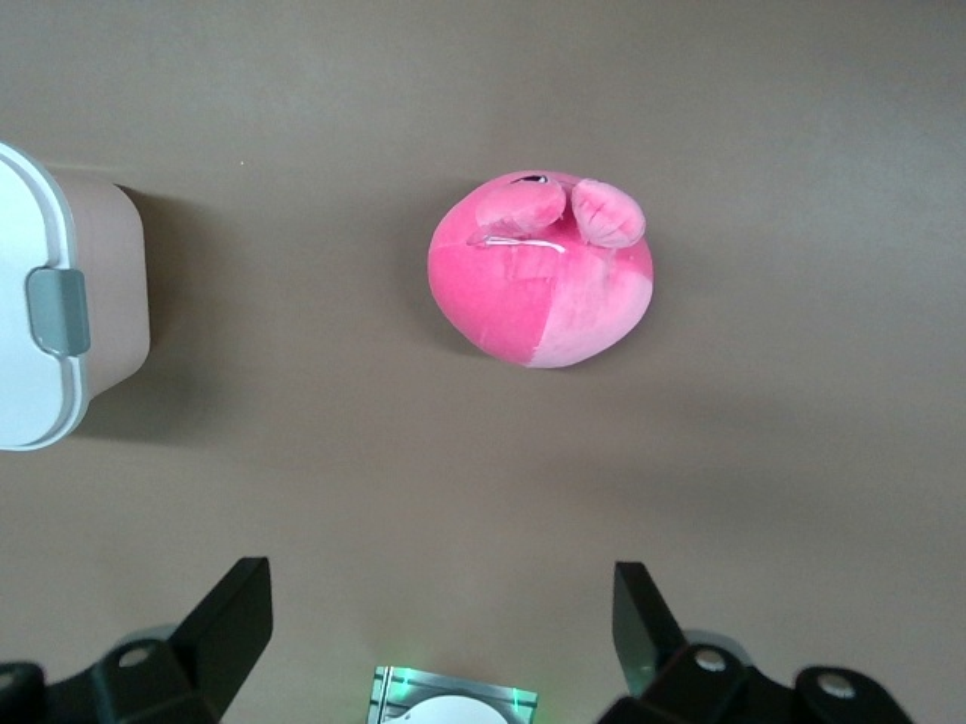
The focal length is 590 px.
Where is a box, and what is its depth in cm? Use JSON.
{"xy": [68, 296], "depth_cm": 43.2}
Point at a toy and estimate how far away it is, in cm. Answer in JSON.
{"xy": [544, 270], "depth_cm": 43.5}
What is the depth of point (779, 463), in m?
0.60
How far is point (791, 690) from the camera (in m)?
0.10
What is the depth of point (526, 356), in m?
0.48
